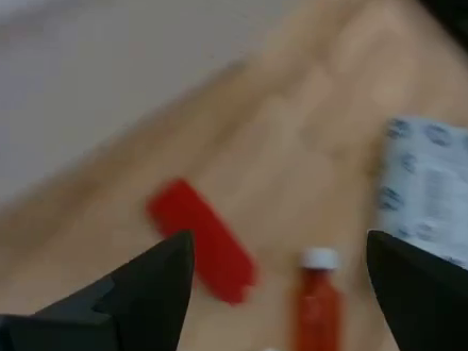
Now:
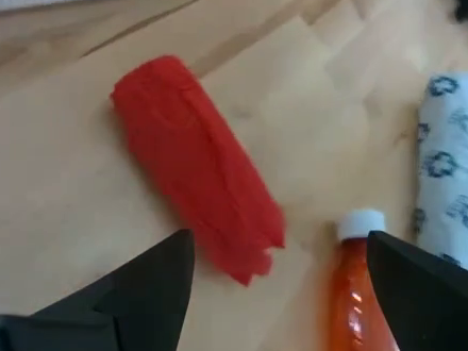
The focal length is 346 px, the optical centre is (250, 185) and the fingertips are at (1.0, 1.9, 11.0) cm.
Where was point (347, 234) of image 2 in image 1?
[308, 265]
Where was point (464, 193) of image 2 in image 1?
[401, 222]
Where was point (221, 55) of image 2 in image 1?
[212, 150]
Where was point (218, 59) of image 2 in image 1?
[209, 154]
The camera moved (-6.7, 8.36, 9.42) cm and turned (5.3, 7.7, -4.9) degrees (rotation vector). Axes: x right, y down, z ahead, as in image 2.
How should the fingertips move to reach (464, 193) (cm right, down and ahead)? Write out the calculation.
Same point in image 1: (401, 222)
Lens distortion: small
Corrected for the turn = (401, 222) rotated by (-5.3, -7.7, 4.9) degrees = (345, 263)
Disparity in x = 345 - 464 = -119 px
Pixels from centre = 345 - 250 = 95 px
Depth = (focal length * move right - pixels from centre * move ahead) / disparity = (346 * (-6.7) - 95 * 9.42) / (-119) = (-2318.2 - 894.9) / (-119) = -3213.1 / (-119) = 27.0 cm
Right of the camera = (x - centre x) * depth / focal length = (464 - 250) * 27.0 / 346 = 16.7 cm
Down from the camera = (y - centre y) * depth / focal length = (193 - 185) * 27.0 / 346 = 0.6 cm
From the fingertips = (right, down, depth) - fingertips = (16.7, 0.6, 27.0) - (1.0, 1.9, 11.0) = (15.7, -1.3, 16.0) cm
Between the fingers? no
